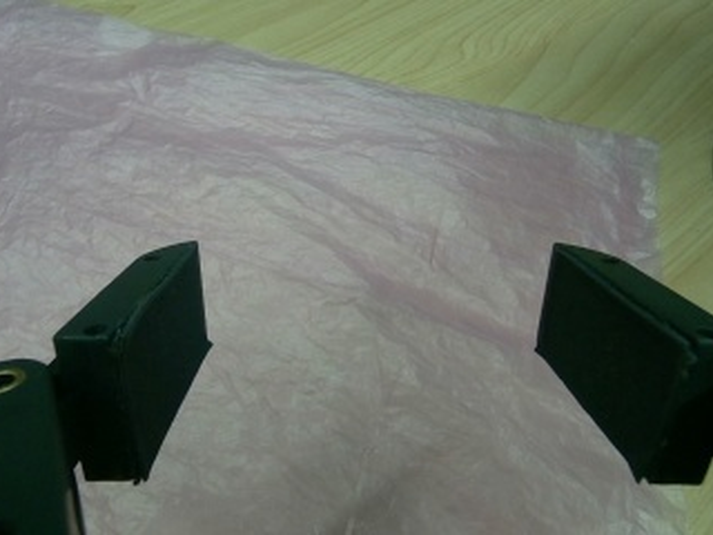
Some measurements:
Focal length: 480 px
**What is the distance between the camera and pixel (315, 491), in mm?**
about 132 mm

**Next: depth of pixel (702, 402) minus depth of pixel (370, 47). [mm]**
about -174 mm

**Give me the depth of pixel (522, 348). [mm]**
about 161 mm

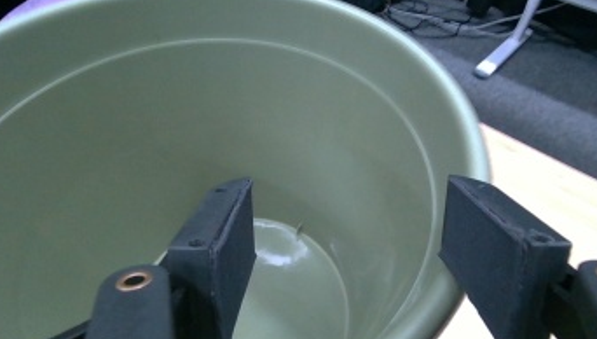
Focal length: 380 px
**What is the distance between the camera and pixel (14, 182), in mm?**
about 183 mm

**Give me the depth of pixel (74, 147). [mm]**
about 200 mm

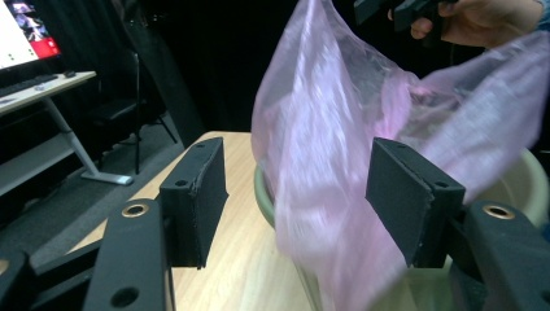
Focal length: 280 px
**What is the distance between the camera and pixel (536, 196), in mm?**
about 175 mm

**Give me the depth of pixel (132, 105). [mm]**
about 1943 mm

